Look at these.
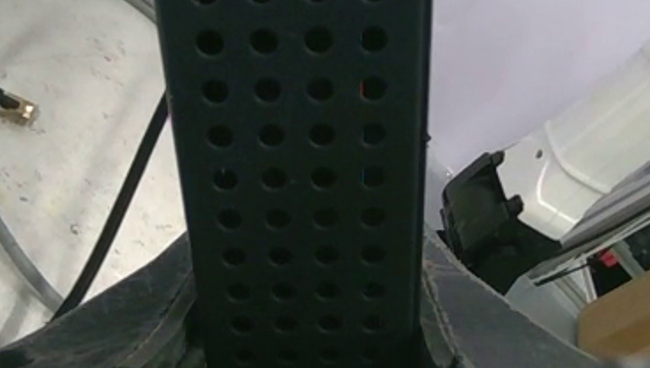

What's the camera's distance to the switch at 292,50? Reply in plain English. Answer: The switch at 292,50 has a depth from the camera of 7.8 centimeters.
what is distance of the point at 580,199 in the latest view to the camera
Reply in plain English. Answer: The z-distance from the camera to the point at 580,199 in the latest view is 53.4 centimeters.
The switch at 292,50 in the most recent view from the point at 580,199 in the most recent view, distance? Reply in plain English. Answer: Between the switch at 292,50 in the most recent view and the point at 580,199 in the most recent view, the distance is 49.2 centimeters.
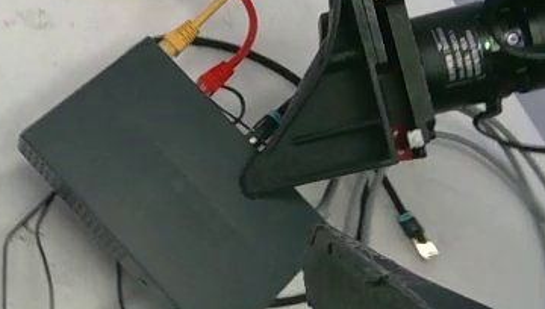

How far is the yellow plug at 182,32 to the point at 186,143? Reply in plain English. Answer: The straight-line distance between the yellow plug at 182,32 and the point at 186,143 is 9.7 centimeters.
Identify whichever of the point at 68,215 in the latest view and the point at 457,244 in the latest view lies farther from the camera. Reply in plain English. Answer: Between the point at 68,215 in the latest view and the point at 457,244 in the latest view, the more distant from the lens is the point at 457,244 in the latest view.
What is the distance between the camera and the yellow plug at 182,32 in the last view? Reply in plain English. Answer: The yellow plug at 182,32 in the last view lies at roughly 43.2 centimeters from the camera.
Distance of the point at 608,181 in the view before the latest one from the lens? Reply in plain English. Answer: Seen from the camera, the point at 608,181 in the view before the latest one lies at a depth of 52.4 centimeters.
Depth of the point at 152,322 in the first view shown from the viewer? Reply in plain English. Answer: The depth of the point at 152,322 in the first view shown is 8.8 centimeters.
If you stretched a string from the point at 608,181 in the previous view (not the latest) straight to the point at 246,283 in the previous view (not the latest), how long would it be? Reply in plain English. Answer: The point at 246,283 in the previous view (not the latest) lies at a distance from the point at 608,181 in the previous view (not the latest) of about 47.8 centimeters.
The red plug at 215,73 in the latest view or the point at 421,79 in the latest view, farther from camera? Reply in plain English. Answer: Between the red plug at 215,73 in the latest view and the point at 421,79 in the latest view, the one lying at greater depth is the red plug at 215,73 in the latest view.
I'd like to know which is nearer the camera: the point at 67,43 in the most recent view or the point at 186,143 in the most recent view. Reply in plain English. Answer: Between the point at 67,43 in the most recent view and the point at 186,143 in the most recent view, the one closer to the camera is the point at 186,143 in the most recent view.
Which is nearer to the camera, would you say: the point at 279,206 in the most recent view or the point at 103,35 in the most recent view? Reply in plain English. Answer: Checking the point at 279,206 in the most recent view against the point at 103,35 in the most recent view, the one with less depth is the point at 279,206 in the most recent view.
